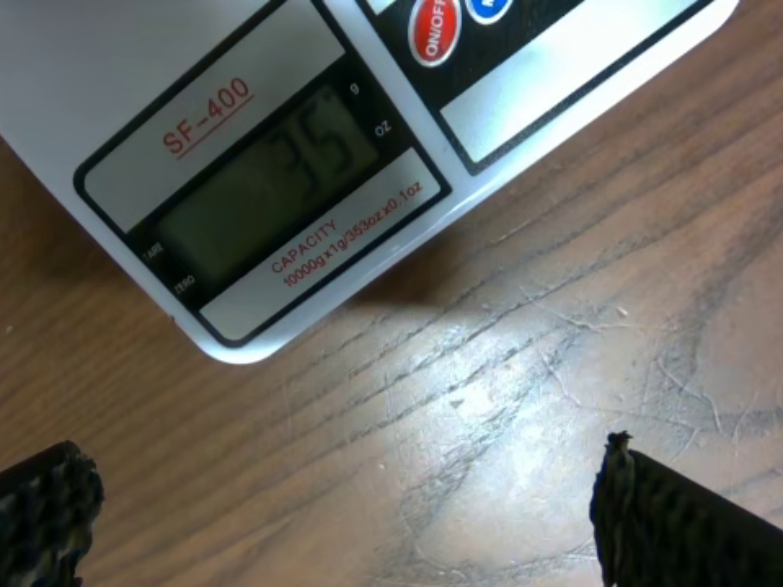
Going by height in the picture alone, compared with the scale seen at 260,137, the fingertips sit lower.
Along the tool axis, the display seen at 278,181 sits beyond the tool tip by 49 mm.
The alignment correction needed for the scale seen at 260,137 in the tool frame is 19 mm left and 52 mm up.
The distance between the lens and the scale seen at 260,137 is 117 mm.
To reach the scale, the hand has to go left.
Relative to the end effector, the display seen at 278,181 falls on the left.
